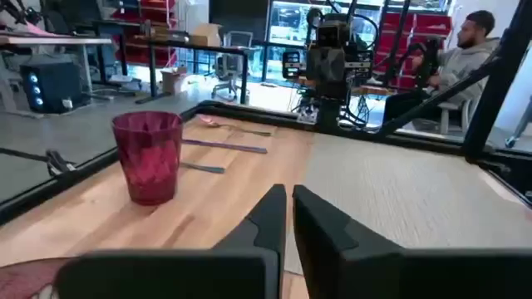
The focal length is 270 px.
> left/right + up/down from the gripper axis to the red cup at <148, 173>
left by 168 millimeters, then down by 91 millimeters
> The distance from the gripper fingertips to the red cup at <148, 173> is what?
approx. 294 millimeters
